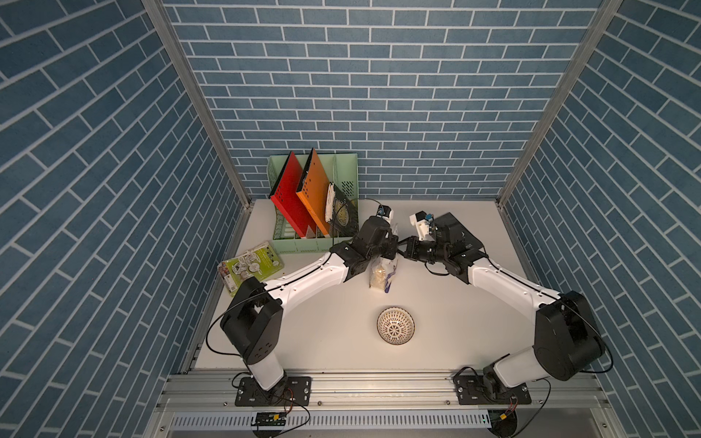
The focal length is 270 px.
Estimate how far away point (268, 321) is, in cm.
43.4
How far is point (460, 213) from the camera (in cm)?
120.4
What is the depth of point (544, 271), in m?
1.004
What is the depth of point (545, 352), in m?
0.463
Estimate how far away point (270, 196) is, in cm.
82.5
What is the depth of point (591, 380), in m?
0.796
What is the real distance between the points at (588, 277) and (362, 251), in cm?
69.7
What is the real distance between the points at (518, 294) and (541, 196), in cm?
67.0
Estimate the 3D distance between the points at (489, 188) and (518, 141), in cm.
24.8
